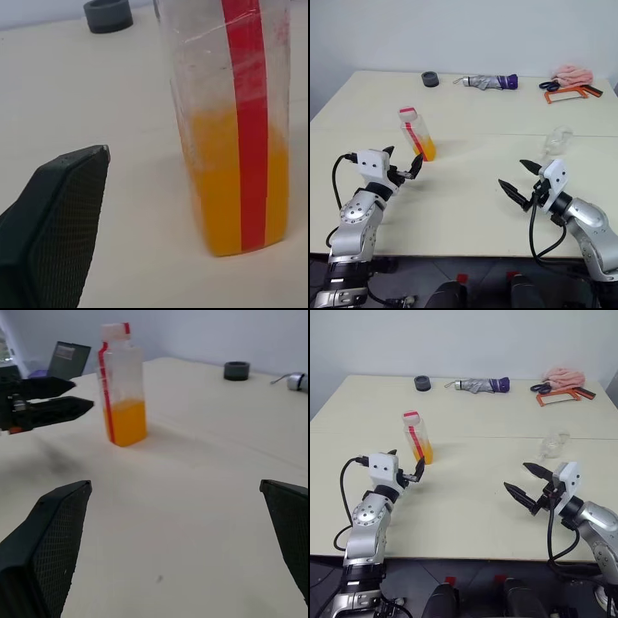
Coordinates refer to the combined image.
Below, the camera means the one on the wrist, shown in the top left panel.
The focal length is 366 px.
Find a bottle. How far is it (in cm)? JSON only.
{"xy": [228, 87], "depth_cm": 13.3}
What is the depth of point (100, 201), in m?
0.096
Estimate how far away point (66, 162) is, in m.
0.083
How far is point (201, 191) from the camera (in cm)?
15.7
